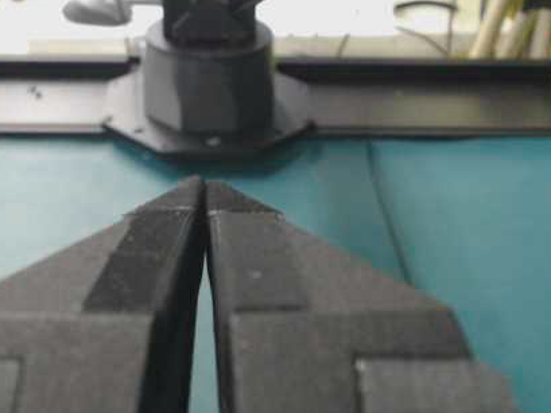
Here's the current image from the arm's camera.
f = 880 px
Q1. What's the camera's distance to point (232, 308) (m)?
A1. Point (232, 308) sits about 0.095 m away.

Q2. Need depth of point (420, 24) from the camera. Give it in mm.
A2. Point (420, 24) sits about 1100 mm away.

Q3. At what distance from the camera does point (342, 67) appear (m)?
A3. The camera is 0.842 m from point (342, 67).

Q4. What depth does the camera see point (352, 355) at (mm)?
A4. Depth: 82 mm.

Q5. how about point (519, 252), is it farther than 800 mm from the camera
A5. no

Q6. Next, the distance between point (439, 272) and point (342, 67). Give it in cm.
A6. I'd say 31.1 cm.

